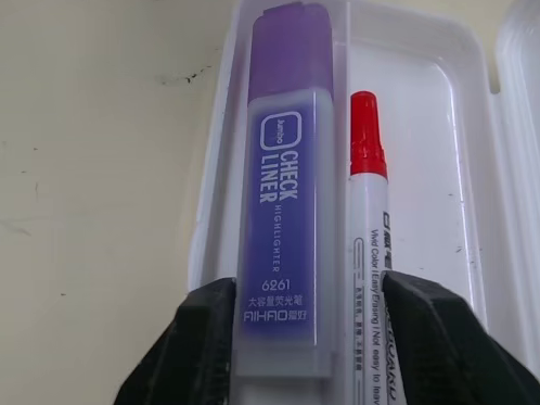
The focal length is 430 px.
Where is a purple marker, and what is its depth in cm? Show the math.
Location: (290, 262)
Opposite edges: (244, 187), (337, 192)
Size in the image = √((337 - 244)² + (192 - 187)²) = 93 px
Actual size ≈ 2.4 cm
Distance = focal length × actual size / size in the image = 430 × 2.4 / 93 = 11.1 cm
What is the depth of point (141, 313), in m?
0.116
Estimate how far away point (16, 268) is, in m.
0.115
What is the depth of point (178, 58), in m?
0.151
